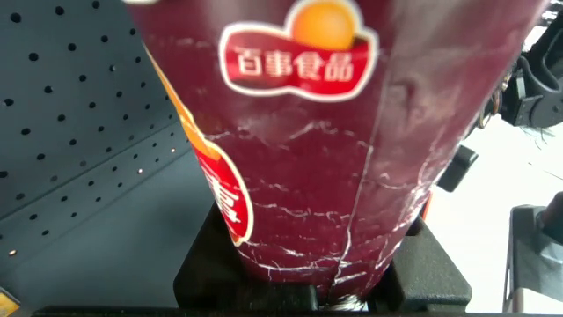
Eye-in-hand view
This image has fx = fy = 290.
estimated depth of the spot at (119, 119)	27 centimeters.
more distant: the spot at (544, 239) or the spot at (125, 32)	The spot at (544, 239).
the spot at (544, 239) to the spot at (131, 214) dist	59 centimeters.
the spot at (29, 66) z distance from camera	19 centimeters.
